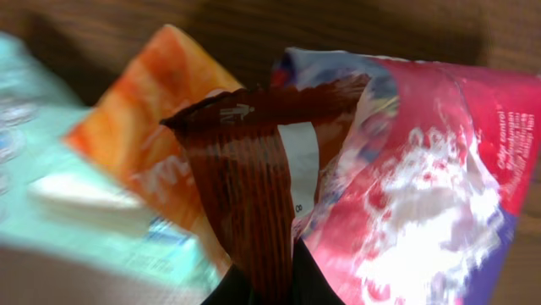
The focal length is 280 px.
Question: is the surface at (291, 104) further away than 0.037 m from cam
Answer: yes

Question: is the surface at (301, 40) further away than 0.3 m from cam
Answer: no

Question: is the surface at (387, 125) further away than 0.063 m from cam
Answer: yes

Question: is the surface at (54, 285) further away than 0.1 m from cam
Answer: yes

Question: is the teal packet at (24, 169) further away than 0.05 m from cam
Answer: yes

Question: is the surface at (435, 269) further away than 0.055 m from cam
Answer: yes

